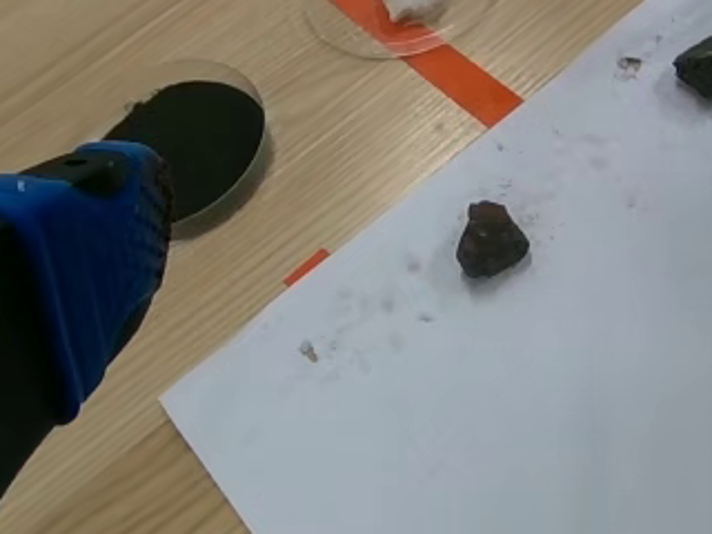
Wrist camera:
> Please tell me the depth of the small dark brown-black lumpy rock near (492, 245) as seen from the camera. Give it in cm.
31.0 cm or so.
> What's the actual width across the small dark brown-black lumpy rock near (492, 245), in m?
0.023 m
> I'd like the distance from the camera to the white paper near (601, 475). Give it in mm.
Estimated at 274 mm.
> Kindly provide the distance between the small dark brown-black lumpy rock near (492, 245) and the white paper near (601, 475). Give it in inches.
Roughly 3.3 in in a straight line.
